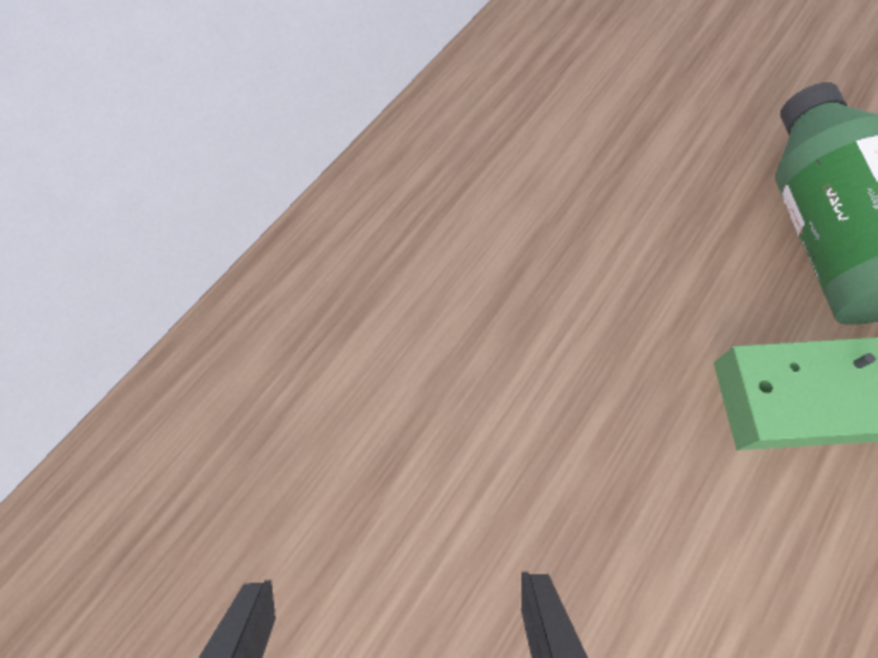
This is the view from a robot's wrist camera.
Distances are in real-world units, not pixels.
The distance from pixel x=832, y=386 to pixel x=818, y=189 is 10.2 cm.
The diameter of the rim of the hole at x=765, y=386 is 0.7 cm.
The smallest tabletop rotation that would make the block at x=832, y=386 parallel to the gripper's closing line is 2 deg.
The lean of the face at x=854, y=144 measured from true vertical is 66 deg.
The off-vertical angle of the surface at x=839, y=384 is 90 deg.
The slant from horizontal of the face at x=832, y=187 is 55 deg.
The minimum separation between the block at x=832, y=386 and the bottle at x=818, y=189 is 1.5 cm.
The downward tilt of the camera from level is 67 deg.
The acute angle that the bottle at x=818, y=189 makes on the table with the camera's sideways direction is 84 deg.
